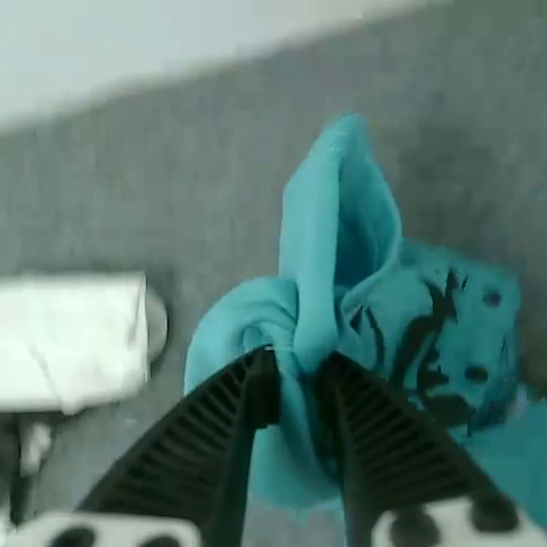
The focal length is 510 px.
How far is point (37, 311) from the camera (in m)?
0.305
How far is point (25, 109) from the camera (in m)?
0.401
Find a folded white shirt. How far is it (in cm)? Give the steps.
Location: (54, 343)
Edges: (62, 275), (65, 414)
Size in the image = √((65 − 62)² + (414 − 275)²) = 139 px
True size ≈ 8.4 cm
Distance from the camera = focal length × true size / size in the image = 510 × 8.4 / 139 = 30.8 cm
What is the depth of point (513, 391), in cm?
26.9
